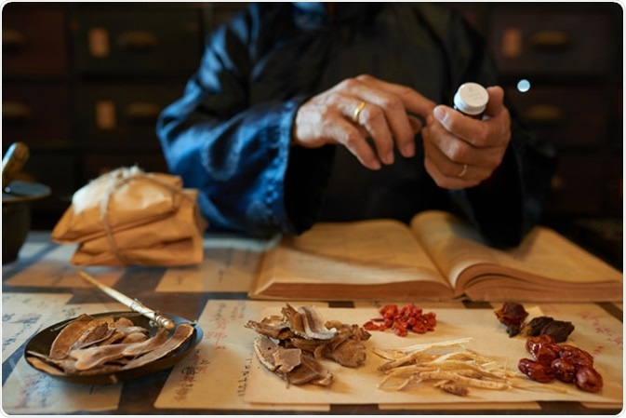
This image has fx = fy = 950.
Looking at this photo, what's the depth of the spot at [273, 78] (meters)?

Its depth is about 1.173 meters.

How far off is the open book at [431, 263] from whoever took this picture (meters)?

0.931 meters from the camera.

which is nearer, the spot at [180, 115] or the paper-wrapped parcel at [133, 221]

The paper-wrapped parcel at [133, 221], by the look of it.

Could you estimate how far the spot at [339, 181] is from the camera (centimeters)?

118.6 centimeters.

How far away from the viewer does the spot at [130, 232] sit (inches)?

37.6 inches, roughly.

